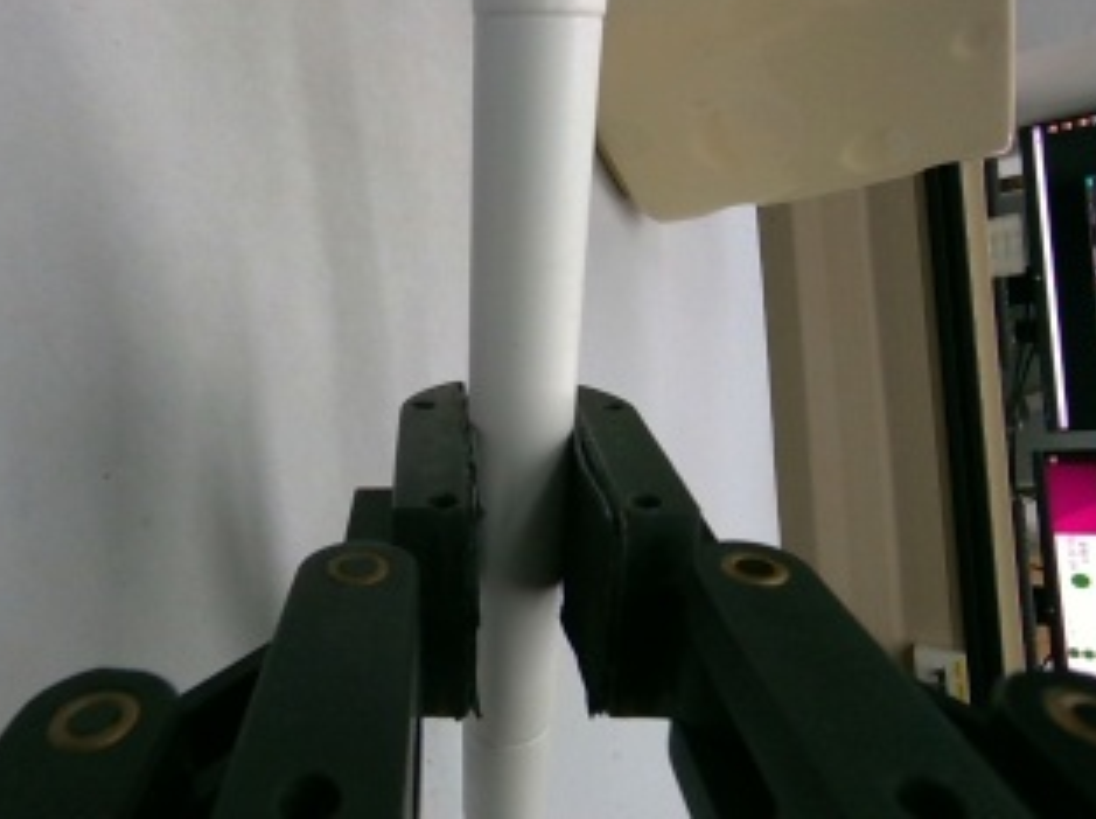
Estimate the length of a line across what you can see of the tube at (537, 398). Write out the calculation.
Actual size ≈ 1.2 cm
Endpoints: (472, 398), (577, 399)
Size in the image = √((577 − 472)² + (399 − 398)²) = 105 px
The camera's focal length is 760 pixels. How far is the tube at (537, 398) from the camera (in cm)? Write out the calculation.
Depth = focal length × actual size / size in the image = 760 × 1.2 / 105 = 8.7 cm
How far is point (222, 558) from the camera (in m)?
0.118
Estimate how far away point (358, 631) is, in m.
0.062
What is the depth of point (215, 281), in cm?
12.1
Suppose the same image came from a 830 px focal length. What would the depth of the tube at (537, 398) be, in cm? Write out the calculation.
Depth = focal length × actual size / size in the image = 830 × 1.2 / 105 = 9.5 cm
